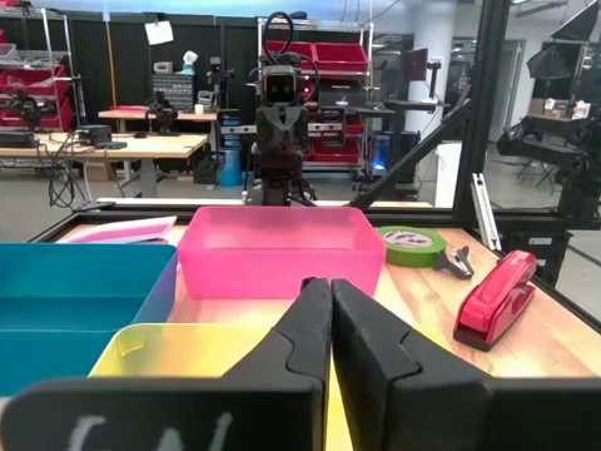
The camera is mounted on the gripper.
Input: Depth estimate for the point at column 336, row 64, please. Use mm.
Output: 4195 mm
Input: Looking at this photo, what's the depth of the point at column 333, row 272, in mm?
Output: 490 mm
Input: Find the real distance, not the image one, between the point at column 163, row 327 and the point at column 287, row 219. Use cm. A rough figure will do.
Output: 35 cm
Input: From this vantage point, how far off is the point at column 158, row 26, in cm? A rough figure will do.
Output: 422 cm
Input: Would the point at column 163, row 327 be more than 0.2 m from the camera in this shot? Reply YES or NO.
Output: YES
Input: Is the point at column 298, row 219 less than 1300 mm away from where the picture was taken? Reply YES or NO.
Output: YES
